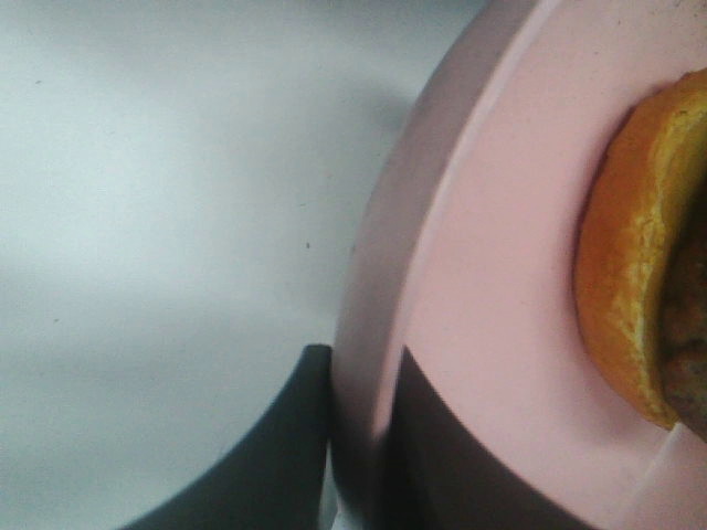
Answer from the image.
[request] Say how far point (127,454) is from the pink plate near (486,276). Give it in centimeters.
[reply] 15.6 cm
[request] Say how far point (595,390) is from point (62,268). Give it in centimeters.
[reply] 17.1 cm
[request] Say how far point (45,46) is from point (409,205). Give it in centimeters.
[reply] 13.7 cm
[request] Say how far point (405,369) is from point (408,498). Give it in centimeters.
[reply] 3.1 cm
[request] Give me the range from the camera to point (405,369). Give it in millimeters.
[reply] 107 mm
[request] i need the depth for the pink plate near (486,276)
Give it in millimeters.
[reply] 136 mm
